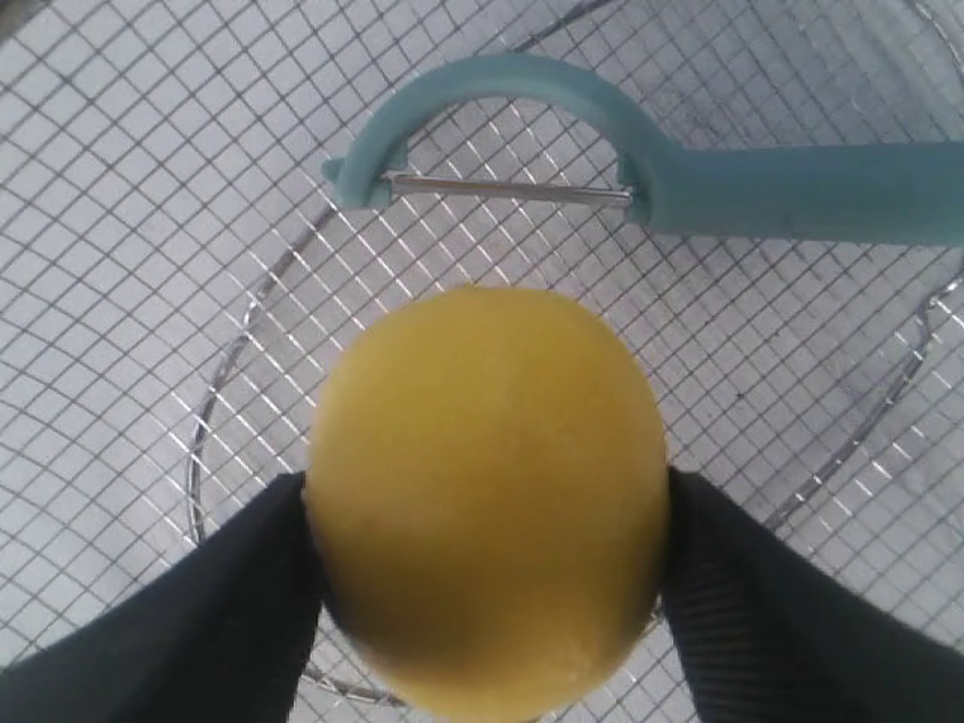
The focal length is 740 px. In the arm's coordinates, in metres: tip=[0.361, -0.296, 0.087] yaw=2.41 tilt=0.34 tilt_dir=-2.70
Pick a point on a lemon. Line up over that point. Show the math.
Lemon: at (490, 488)
Spot straight below the gripper: (490, 525)
Gap right in the picture: about -0.004 m
Gap up in the picture: about 0.012 m
Picture right, in the arm's axes = (cos(yaw), sin(yaw)) = (cos(2.41), sin(2.41)) = (-0.744, 0.668)
Picture up, in the arm's axes = (-sin(yaw), cos(yaw)) = (-0.668, -0.744)
Move = gap right * picture right + gap up * picture up = -0.004 * (-0.744, 0.668) + 0.012 * (-0.668, -0.744) = (-0.005, -0.012) m
New position = tip + move = (0.361, -0.296) + (-0.005, -0.012) = (0.356, -0.308) m
Length of the move = sqrt((-0.005)^2 + (-0.012)^2) = 0.013 m
Lined up before the move (within 0.02 m)? 0.013 < 0.02, so yes
